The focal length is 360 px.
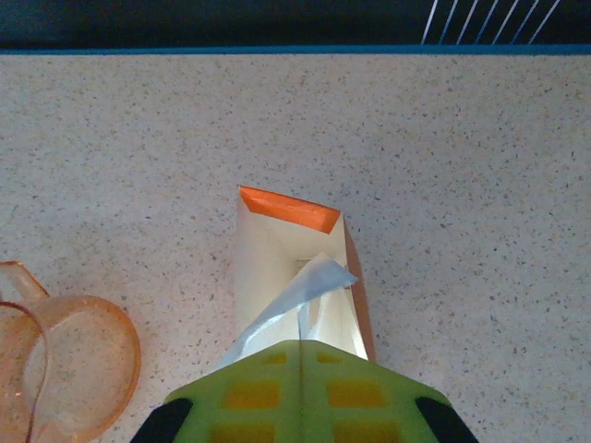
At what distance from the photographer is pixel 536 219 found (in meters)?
0.297

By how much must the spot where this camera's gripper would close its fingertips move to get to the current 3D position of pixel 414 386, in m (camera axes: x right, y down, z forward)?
(0.020, -0.005, -0.026)

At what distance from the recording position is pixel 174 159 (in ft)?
1.087

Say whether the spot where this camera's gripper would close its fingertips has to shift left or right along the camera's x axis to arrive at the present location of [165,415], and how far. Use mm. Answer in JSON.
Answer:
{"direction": "left", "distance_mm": 23}

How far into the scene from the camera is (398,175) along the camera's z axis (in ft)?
1.037

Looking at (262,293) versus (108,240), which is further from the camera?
(108,240)

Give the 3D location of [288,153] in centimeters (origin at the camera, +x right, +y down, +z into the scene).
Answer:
(-0.8, -6.5, 32.8)

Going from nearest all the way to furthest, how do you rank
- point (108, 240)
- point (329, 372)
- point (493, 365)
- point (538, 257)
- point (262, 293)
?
point (329, 372), point (262, 293), point (493, 365), point (538, 257), point (108, 240)

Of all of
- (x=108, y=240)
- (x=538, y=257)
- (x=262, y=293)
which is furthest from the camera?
(x=108, y=240)

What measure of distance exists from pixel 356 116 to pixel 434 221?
12.1cm

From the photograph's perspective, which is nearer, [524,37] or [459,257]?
[459,257]

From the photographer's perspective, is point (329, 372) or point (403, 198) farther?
point (403, 198)

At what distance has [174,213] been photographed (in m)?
0.312

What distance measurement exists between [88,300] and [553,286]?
361 millimetres

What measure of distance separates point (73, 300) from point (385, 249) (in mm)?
245

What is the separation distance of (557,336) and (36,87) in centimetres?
52.3

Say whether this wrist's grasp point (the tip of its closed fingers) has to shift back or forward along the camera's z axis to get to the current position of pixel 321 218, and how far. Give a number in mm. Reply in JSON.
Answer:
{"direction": "forward", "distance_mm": 73}

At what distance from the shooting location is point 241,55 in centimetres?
37.1

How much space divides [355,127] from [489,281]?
174mm

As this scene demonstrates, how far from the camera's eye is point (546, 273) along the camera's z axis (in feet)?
0.922

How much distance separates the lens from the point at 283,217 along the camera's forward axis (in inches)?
6.94

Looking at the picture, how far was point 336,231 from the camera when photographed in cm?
16.7

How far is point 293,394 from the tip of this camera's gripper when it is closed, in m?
0.029

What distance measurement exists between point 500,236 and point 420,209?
2.65 inches

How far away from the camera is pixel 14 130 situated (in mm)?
351

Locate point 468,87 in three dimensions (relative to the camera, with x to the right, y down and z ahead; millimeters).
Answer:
(166, -133, 346)

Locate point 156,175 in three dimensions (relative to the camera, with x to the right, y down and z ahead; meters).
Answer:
(-0.127, -0.045, 0.326)
